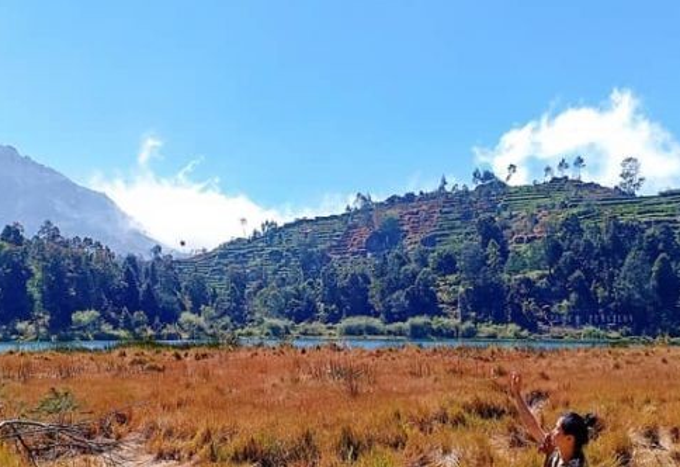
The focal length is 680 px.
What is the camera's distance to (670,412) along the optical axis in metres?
11.2

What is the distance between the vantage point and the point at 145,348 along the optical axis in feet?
108

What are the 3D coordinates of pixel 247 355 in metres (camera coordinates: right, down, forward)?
(-3.57, 4.69, 26.26)

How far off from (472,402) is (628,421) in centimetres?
250

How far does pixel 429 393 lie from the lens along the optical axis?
44.8 ft

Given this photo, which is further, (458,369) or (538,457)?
(458,369)

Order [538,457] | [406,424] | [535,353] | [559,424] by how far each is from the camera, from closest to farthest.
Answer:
[559,424] → [538,457] → [406,424] → [535,353]

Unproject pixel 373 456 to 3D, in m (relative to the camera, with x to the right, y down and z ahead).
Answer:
(0.36, 2.48, 7.64)

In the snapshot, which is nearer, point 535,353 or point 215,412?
point 215,412

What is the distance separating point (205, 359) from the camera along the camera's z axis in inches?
981

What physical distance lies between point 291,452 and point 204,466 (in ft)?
3.86

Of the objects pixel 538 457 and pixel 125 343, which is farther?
pixel 125 343

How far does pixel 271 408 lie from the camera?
39.7 feet

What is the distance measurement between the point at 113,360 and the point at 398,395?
1396 centimetres

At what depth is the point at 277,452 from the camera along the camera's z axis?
9124mm

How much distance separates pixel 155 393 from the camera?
14.4 metres

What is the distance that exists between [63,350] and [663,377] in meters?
24.9

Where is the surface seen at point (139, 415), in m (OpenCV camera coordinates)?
(-3.52, 3.19, 11.98)

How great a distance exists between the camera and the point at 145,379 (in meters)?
17.5

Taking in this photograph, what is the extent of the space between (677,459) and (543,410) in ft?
15.8

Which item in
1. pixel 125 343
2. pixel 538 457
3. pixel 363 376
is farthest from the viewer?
pixel 125 343

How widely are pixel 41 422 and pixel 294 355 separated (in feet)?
69.4

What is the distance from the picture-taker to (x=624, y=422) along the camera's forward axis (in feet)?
34.6
